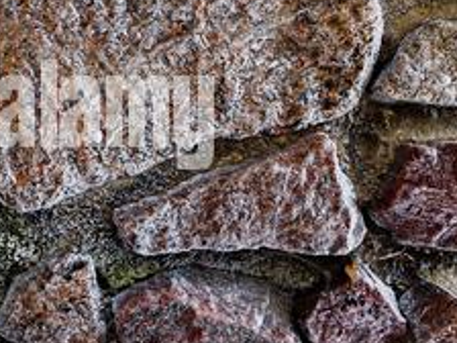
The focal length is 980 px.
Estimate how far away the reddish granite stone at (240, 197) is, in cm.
78.3
